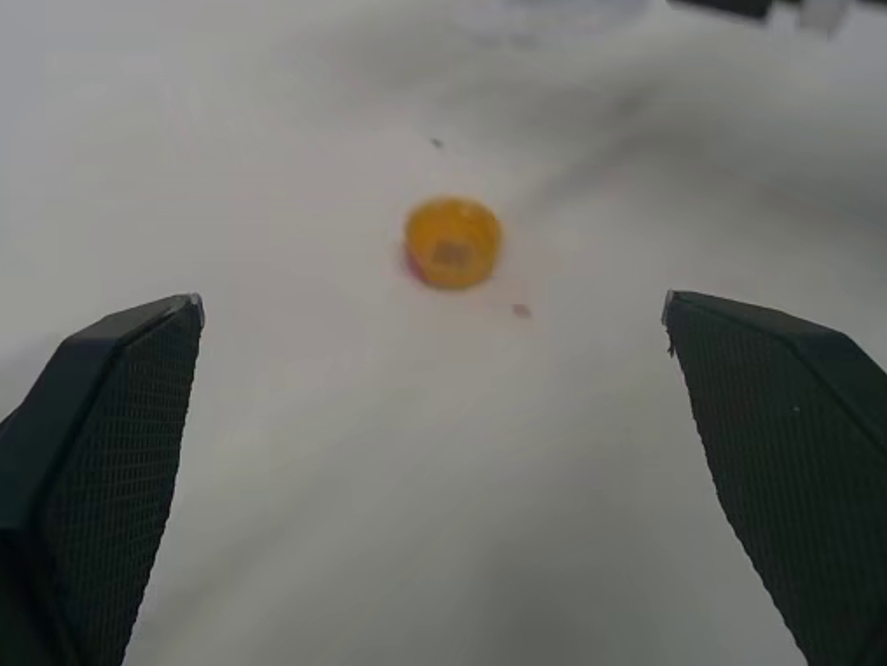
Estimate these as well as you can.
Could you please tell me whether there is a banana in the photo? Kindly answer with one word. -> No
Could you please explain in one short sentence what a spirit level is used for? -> A spirit level is used to check whether a surface is perfectly horizontal or vertical.
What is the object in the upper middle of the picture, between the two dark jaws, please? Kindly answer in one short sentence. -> It is a small, round, yellow-orange object that looks like a cap or a little cup.
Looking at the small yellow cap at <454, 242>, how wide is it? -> 29 mm
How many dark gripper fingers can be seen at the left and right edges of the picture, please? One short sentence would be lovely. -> There are two dark gripper fingers, one on each side.
